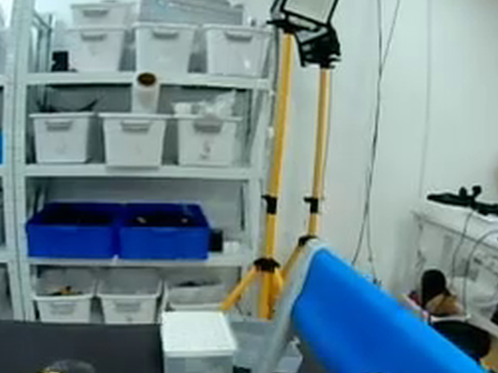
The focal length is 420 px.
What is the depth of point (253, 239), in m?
2.229
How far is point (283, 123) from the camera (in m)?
1.739
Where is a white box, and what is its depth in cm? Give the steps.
Pixel: (196, 340)
Opposite edges: (163, 349), (236, 349)
Apparent size = 236 - 163 = 73 px
Actual size: about 10.4 cm
Depth = focal length * actual size / apparent size = 420 * 10.4 / 73 = 59.8 cm
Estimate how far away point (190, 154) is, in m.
1.838
